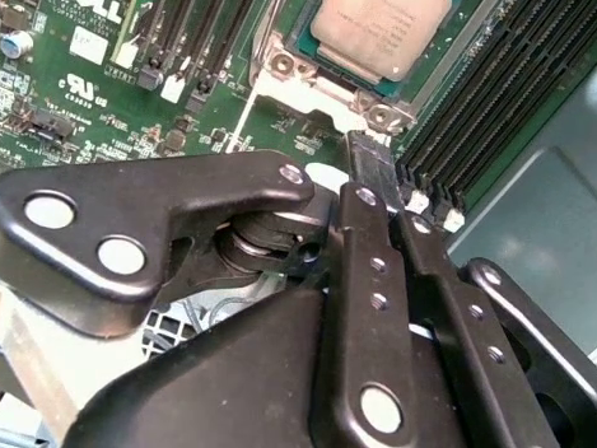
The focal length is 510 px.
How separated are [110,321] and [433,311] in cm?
5.9

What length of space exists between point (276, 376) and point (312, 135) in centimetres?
16.4

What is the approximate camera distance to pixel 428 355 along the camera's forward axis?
9.0 cm

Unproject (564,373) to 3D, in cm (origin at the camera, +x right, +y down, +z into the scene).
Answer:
(5.4, 3.0, 10.1)

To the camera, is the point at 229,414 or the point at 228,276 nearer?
the point at 229,414

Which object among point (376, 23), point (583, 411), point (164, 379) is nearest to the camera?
point (164, 379)

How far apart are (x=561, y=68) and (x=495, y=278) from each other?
0.418ft

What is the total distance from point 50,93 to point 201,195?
0.157 metres

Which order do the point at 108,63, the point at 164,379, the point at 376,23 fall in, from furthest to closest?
1. the point at 108,63
2. the point at 376,23
3. the point at 164,379

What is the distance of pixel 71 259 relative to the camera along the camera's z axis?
0.067 m

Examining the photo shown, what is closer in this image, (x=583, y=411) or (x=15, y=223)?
(x=15, y=223)

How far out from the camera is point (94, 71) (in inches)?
8.19

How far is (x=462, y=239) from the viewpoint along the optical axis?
245 millimetres

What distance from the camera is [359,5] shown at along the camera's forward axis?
0.181m

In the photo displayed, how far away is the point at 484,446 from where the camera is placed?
0.071m

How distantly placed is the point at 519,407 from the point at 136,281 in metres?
0.059

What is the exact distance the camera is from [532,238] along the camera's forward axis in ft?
0.656

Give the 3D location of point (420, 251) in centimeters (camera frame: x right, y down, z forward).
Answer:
(2.8, 0.6, 11.6)

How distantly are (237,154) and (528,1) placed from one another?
0.472ft

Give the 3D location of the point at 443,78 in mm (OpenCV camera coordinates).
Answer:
(60, -61, 205)

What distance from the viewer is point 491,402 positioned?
0.243 ft

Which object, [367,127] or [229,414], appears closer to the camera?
[229,414]

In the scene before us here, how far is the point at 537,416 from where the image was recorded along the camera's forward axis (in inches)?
2.98
